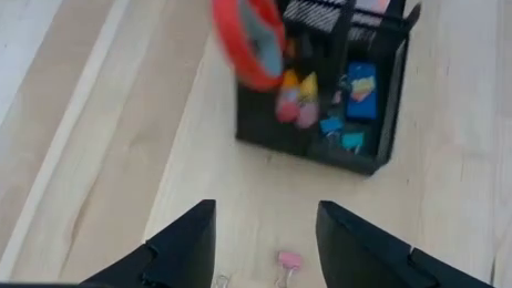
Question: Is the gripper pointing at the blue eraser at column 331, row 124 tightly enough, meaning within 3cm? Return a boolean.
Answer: false

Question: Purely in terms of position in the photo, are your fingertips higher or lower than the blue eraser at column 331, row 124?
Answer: lower

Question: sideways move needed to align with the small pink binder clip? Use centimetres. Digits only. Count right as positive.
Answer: +2.9

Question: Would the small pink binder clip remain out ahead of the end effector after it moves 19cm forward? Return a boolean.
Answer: false

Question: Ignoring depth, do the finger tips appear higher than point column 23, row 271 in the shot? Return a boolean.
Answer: true

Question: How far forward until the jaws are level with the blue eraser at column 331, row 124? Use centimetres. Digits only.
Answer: 16.8

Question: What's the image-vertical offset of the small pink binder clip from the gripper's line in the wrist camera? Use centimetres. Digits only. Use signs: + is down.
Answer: +9.8

